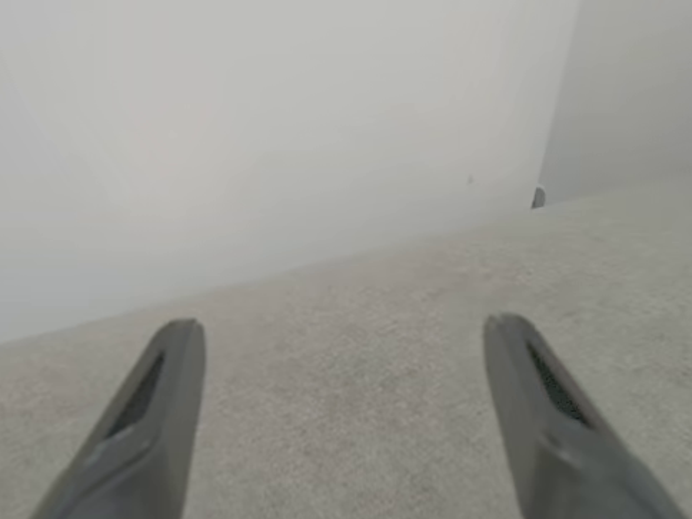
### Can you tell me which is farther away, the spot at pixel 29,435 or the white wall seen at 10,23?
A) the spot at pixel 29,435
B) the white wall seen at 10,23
B) the white wall seen at 10,23

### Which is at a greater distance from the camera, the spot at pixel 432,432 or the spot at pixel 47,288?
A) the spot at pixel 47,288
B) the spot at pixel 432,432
A) the spot at pixel 47,288

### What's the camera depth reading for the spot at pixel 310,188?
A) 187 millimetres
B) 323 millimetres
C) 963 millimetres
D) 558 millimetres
D) 558 millimetres

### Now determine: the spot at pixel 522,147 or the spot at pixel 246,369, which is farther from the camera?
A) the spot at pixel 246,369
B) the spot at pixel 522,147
B) the spot at pixel 522,147

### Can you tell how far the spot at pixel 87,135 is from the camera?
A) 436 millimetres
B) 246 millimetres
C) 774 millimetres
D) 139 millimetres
A) 436 millimetres

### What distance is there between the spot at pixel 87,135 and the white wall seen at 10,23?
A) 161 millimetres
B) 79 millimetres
B) 79 millimetres

